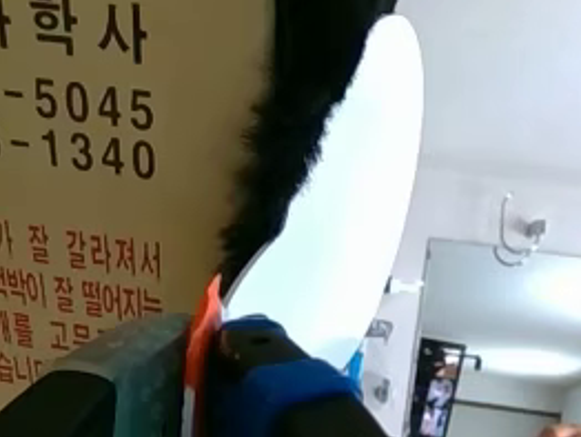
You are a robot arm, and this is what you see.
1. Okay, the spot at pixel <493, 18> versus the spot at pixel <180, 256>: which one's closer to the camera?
the spot at pixel <180, 256>
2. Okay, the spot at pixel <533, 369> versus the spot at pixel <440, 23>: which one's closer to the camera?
the spot at pixel <440, 23>
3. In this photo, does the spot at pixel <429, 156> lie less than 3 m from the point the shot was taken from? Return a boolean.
true
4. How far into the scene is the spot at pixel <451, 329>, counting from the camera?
around 2.72 m
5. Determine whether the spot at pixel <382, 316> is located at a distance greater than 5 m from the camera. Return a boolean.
false
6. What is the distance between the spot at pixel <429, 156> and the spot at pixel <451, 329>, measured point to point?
around 0.55 m
